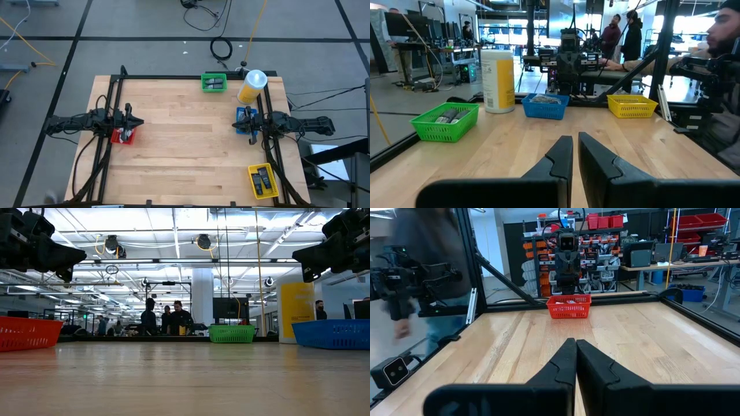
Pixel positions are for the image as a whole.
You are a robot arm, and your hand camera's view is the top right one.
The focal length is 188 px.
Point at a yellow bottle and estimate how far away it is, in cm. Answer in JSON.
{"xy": [498, 81], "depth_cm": 60.0}
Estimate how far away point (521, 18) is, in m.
3.87
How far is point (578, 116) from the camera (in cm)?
63.6
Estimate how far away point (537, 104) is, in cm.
60.1
